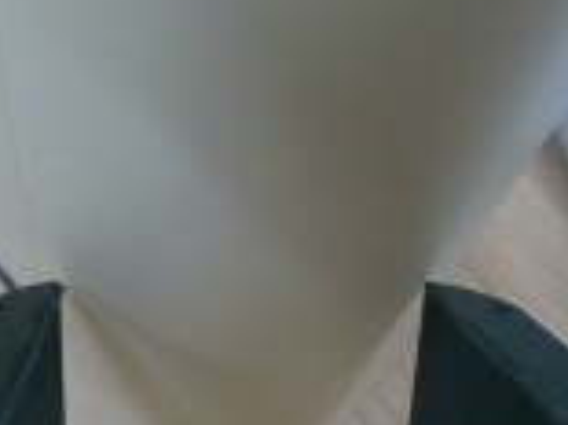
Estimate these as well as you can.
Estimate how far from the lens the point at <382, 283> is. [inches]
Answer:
3.6in
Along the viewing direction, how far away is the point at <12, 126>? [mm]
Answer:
85mm
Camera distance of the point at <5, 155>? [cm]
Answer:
8.9cm
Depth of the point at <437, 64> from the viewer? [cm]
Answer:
6.9cm
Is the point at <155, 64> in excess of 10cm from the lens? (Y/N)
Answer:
N
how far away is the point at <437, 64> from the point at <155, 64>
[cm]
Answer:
2.3cm
